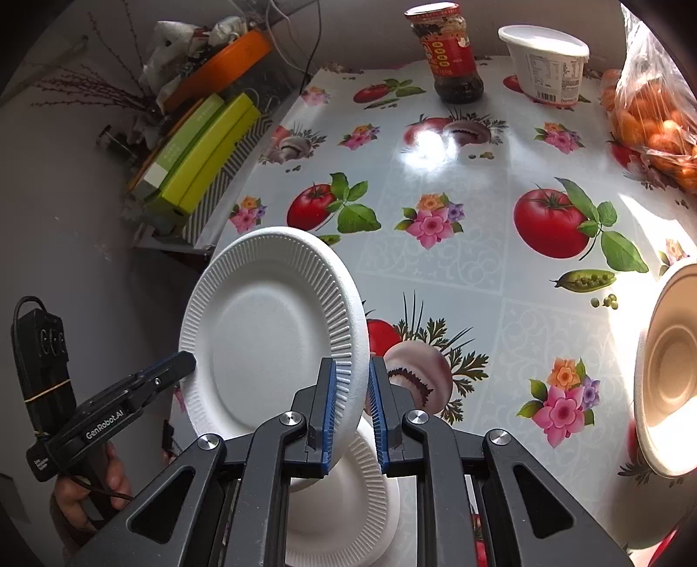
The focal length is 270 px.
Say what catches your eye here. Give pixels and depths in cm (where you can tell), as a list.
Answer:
- red-labelled sauce jar (451, 52)
- white ribbed foam plate (265, 336): 16.3 cm
- white tub (549, 65)

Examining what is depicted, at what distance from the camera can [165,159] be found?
13.93 inches

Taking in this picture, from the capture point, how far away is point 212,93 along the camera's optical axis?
0.382 m

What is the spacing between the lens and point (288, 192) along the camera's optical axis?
12.78 inches

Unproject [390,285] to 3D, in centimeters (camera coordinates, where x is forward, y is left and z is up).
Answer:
(21.0, -3.3, 0.9)

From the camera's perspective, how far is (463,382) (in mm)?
159

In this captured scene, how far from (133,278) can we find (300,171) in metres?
0.903

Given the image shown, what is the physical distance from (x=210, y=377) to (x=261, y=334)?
0.065m

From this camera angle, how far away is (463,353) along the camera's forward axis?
16.6 cm

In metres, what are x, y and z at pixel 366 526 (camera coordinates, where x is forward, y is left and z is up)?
(0.144, -0.013, -0.170)

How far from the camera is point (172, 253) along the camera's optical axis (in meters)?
0.906

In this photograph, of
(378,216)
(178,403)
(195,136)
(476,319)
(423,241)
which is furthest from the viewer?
(195,136)

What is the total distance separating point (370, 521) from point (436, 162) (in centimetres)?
31.8

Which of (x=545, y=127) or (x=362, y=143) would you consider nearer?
(x=545, y=127)

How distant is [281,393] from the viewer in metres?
0.147

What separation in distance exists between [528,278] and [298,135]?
1.224 ft

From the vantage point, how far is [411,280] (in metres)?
0.203

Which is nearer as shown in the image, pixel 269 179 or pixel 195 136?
pixel 269 179
